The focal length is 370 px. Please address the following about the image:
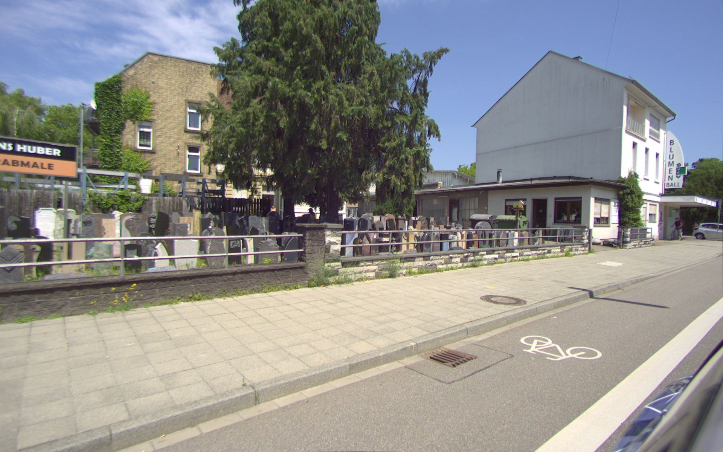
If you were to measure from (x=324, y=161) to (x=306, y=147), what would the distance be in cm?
202

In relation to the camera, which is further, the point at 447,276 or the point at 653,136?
the point at 653,136

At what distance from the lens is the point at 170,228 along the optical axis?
10233 millimetres

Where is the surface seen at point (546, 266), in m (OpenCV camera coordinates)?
(5.48, 1.25, 10.80)

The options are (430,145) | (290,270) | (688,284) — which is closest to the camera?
(290,270)

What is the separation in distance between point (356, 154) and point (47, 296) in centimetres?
915

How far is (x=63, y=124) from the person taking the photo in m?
71.6

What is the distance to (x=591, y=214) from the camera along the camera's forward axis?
20.9 metres

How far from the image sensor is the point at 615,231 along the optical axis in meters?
23.2

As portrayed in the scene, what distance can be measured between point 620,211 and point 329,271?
23722 millimetres

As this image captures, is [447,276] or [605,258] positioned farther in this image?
[605,258]

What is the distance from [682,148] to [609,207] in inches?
524

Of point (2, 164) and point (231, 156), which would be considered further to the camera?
point (231, 156)

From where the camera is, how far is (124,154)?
25771mm

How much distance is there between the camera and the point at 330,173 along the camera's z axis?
1239cm

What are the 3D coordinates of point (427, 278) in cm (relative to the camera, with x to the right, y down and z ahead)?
(156, 121, 823)

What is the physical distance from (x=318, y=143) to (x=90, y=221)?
7124 millimetres

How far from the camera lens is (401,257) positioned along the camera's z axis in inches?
335

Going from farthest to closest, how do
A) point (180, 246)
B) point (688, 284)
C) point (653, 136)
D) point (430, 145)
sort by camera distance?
point (653, 136) > point (430, 145) > point (688, 284) > point (180, 246)

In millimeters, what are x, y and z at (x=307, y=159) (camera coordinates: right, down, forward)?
(-1890, -2267, 14238)

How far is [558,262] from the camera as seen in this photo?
11965mm

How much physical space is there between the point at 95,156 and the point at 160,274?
94.8 feet

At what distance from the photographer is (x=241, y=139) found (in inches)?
471
